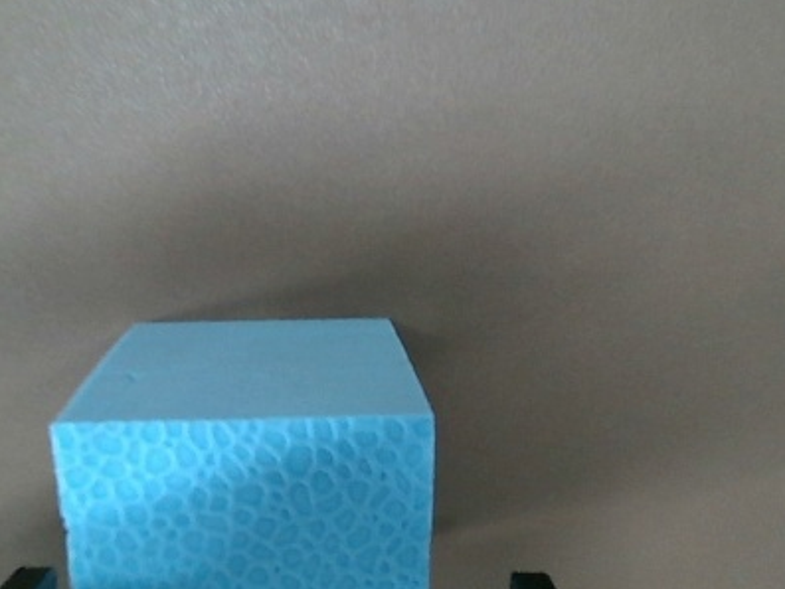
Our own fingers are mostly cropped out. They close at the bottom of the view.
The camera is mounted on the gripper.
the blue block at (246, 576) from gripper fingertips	1.8 inches
